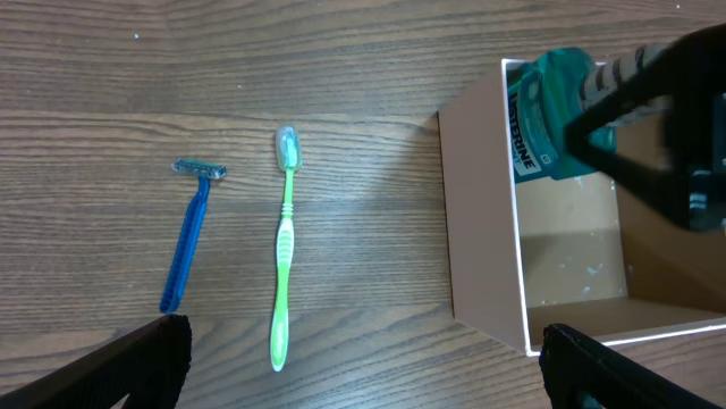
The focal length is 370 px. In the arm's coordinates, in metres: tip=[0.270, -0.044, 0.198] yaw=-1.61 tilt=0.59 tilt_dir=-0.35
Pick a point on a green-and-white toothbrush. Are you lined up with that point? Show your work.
Green-and-white toothbrush: pixel (286, 136)
Where the gripper would land: (309, 272)
Error right in the picture ≈ -0.022 m
Error up in the picture ≈ 0.103 m
Picture right, in the arm's axes = (cos(yaw), sin(yaw)) = (cos(-1.61), sin(-1.61)) = (-0.039, -0.999)
Picture up, in the arm's axes = (-sin(yaw), cos(yaw)) = (0.999, -0.039)
Move = error right * picture right + error up * picture up = -0.022 * (-0.039, -0.999) + 0.103 * (0.999, -0.039) = (0.104, 0.018) m
New position = tip + move = (0.270, -0.044) + (0.104, 0.018) = (0.374, -0.026) m
Distance to move = sqrt(0.104^2 + 0.018^2) = 0.106 m
Lined up (within 0.02 m)? 0.106 >= 0.02, so no
